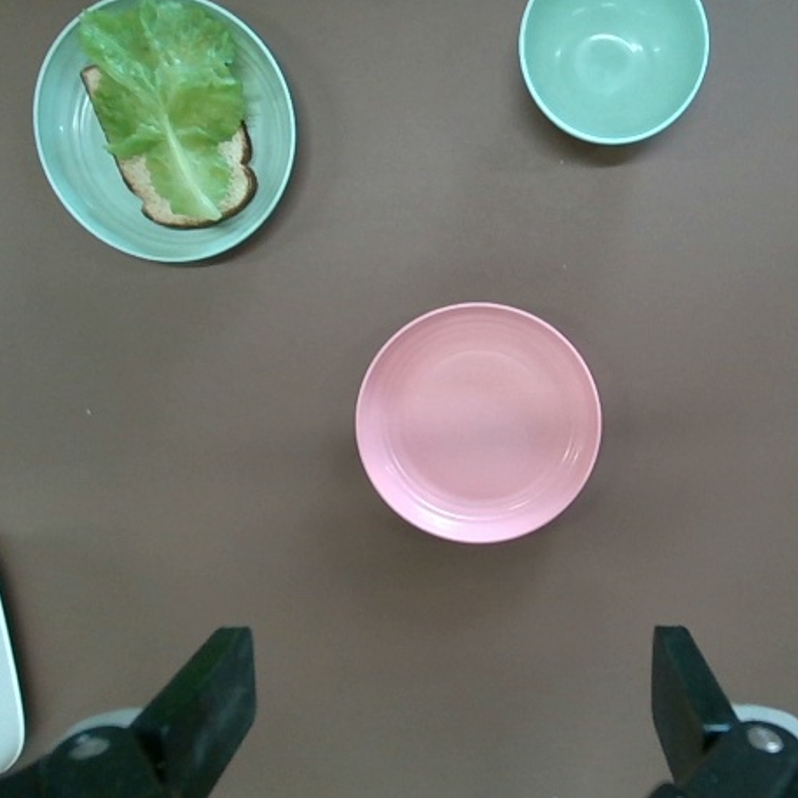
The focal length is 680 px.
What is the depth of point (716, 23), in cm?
52.5
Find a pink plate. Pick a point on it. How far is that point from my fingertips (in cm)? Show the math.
Where the fingertips would meet: at (455, 642), depth ≈ 16.4 cm
Pink plate: at (479, 405), depth ≈ 56.8 cm
Forward = object depth - fingertip depth = 56.8 - 16.4 = 40.4 cm
Right of the fingertips ≈ -0.5 cm
Down from the fingertips ≈ -4.6 cm
Distance = sqrt(forward^2 + right^2 + down^2) = sqrt(40.4^2 + (-0.5)^2 + (-4.6)^2) = 40.7 cm
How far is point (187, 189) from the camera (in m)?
0.520
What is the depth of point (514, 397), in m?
0.566
